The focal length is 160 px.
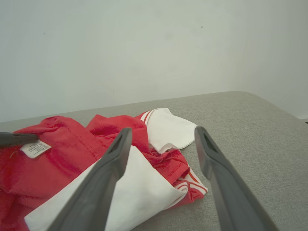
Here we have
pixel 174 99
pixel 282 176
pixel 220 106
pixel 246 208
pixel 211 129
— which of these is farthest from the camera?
pixel 174 99

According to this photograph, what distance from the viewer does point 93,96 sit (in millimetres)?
705

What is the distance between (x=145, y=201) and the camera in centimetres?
16.9

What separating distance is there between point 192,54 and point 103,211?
2.194ft

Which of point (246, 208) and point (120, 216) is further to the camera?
point (120, 216)

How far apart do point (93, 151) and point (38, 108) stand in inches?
25.95

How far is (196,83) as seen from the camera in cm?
68.8

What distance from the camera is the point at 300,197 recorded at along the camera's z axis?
0.171 metres

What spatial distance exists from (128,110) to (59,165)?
9.80 inches

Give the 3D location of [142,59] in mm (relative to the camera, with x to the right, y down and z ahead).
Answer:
(-42, -223, 648)

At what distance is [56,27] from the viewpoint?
1.975 ft

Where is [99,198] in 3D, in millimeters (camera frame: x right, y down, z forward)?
(-23, 35, 65)

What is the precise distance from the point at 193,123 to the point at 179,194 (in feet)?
0.583

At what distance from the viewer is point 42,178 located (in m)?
0.200

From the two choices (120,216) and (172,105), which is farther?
(172,105)

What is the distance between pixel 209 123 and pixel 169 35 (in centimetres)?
43.2

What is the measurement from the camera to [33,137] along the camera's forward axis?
23.1 centimetres

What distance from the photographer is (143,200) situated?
169 mm

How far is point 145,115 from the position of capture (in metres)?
0.344

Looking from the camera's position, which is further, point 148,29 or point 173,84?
point 173,84

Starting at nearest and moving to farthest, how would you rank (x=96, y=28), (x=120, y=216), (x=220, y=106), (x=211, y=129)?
(x=120, y=216), (x=211, y=129), (x=220, y=106), (x=96, y=28)

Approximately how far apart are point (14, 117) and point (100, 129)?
707mm

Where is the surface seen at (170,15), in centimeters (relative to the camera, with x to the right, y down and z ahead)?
(6.0, -36.2, 59.0)
